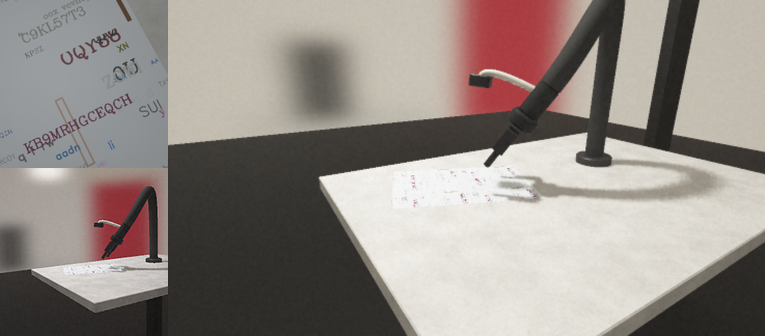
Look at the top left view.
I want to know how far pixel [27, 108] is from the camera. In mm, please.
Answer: That's 200 mm.
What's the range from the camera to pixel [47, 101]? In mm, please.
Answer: The depth is 203 mm.
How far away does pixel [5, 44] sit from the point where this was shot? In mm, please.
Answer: Looks like 207 mm.
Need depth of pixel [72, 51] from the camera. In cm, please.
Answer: It's roughly 21.2 cm from the lens.
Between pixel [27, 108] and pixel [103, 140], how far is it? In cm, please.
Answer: Close to 6.0 cm.
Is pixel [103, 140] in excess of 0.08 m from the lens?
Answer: yes
